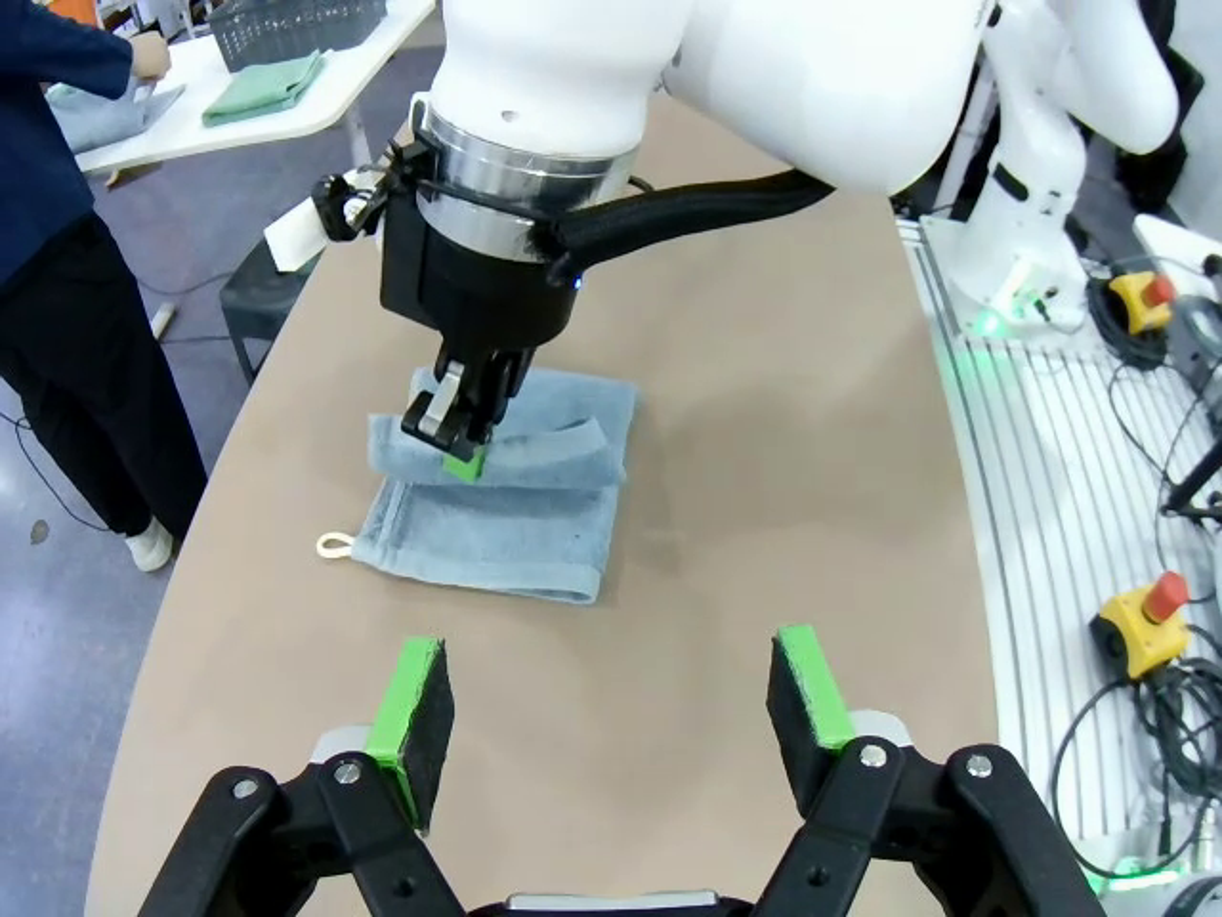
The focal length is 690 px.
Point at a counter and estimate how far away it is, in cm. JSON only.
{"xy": [762, 383], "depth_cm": 54.9}
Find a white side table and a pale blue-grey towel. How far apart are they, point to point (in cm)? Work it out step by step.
White side table: at (287, 117), depth ≈ 86.8 cm
Pale blue-grey towel: at (554, 526), depth ≈ 47.7 cm
Offset in the image plane ≈ 72.1 cm
Depth offset = 86.8 − 47.7 = 39.1 cm
Distance = √(offset in the image plane² + depth offset²) = √(72.1² + 39.1²) = 82.0 cm
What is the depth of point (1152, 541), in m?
0.613
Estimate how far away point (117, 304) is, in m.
0.841
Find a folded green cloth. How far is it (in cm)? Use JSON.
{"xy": [266, 86], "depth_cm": 88.6}
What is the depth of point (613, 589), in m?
0.453
